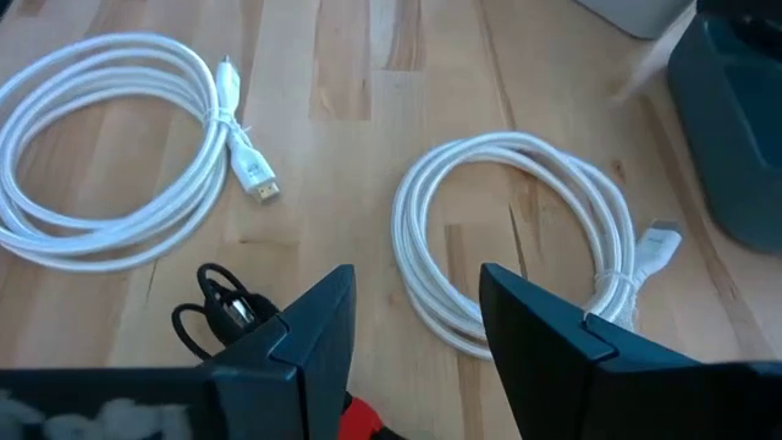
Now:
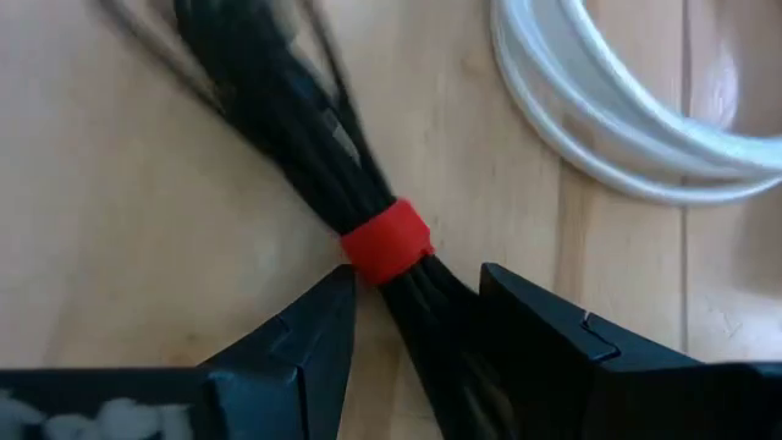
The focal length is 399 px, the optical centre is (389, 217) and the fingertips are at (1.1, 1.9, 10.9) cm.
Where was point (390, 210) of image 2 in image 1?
[351, 406]
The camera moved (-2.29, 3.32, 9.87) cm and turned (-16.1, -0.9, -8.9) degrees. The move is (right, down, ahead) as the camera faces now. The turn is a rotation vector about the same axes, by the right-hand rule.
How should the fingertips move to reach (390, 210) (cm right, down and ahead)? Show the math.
In image 1: (351, 406)
Lens distortion: small
Corrected for the turn = (351, 406) rotated by (16.1, 0.9, 8.9) degrees = (342, 275)
Parallax in y = 275 - 210 = 65 px
Pixels from centre = 275 - 217 = 58 px
Depth = (focal length * move down - pixels from centre * move ahead) / parallax = (399 * 3.32 - 58 * 9.87) / 65 = (1324.68 - 572.46) / 65 = 752.22 / 65 = 11.6 cm
Right of the camera = (x - centre x) * depth / focal length = (390 - 389) * 11.6 / 399 = 0.0 cm
Down from the camera = (y - centre y) * depth / focal length = (210 - 217) * 11.6 / 399 = -0.2 cm
Offset = (right, down, depth) - fingertips = (0.0, -0.2, 11.6) - (1.1, 1.9, 10.9) = (-1.1, -2.1, 0.7) cm
If I closed now, would that point be between the fingertips? maybe
